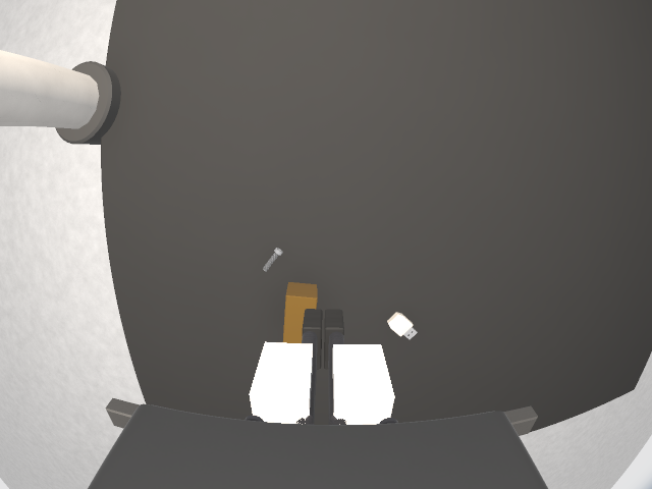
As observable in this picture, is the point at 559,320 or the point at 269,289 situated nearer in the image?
the point at 269,289

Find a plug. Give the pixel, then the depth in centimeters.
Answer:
(401, 325), 31.9 centimeters

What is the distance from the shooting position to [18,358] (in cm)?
123.4

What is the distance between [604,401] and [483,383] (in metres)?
0.393

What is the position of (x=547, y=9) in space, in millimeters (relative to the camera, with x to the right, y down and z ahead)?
(270, -287, 240)

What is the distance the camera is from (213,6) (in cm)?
23.6

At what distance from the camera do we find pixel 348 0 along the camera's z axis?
0.242 metres

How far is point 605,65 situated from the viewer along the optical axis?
25.7cm

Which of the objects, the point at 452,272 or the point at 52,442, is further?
the point at 52,442

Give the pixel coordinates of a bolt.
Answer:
[272,259]

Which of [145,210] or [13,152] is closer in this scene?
[145,210]

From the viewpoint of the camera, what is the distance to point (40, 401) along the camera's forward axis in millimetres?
1323

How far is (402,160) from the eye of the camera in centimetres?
28.4

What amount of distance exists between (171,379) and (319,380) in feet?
0.606

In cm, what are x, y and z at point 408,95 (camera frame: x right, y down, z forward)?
(7.8, -14.1, 26.9)

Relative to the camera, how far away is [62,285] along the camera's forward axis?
3.710ft

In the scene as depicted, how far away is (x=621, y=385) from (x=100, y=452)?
265.4cm

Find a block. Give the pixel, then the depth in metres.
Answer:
[295, 310], 0.279 metres

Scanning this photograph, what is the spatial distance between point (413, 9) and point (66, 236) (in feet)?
4.953

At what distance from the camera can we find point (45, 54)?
85.3 cm
